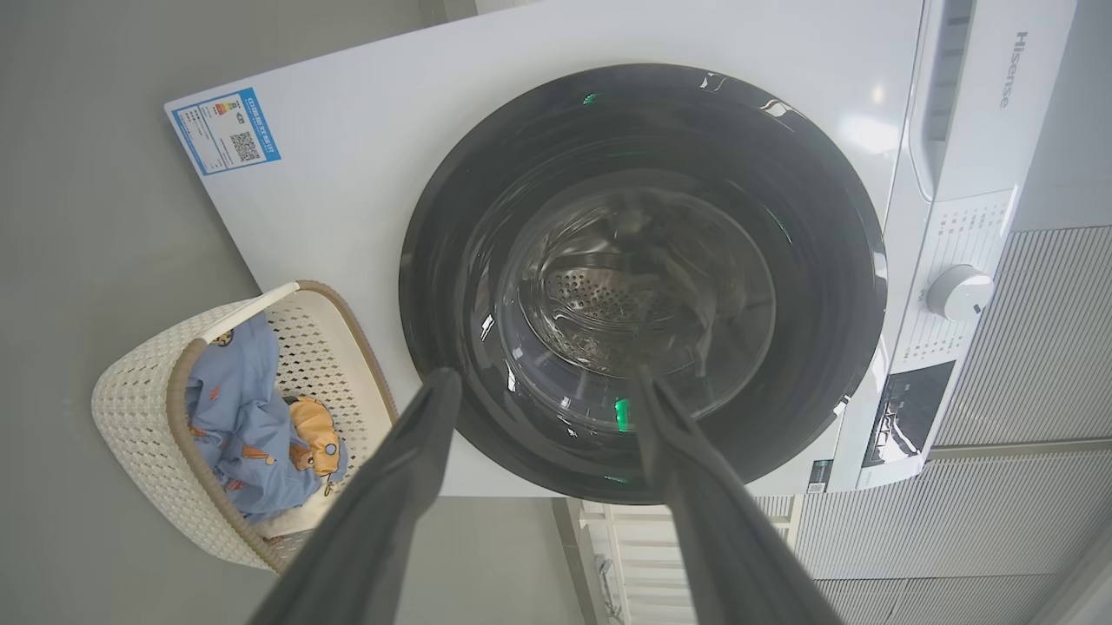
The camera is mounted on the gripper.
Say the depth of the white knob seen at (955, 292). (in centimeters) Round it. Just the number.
40
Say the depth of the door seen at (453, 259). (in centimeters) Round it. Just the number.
40
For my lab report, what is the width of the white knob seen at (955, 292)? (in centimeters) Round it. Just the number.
6
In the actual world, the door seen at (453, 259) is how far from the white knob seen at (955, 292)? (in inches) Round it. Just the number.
19
